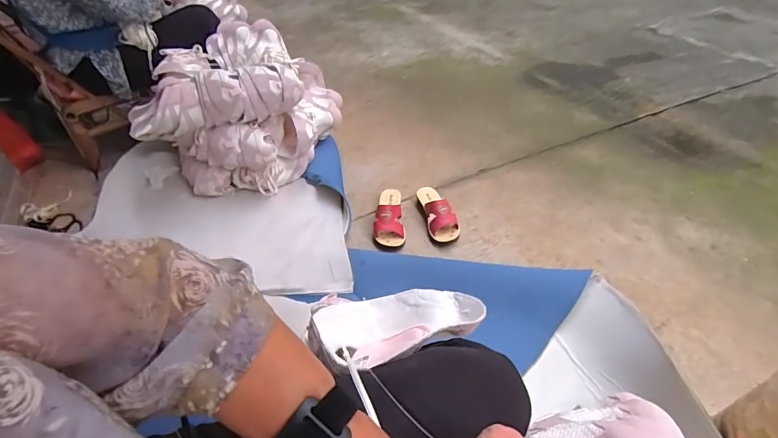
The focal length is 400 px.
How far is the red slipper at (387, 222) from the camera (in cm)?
115.7
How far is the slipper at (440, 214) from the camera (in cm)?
117.1
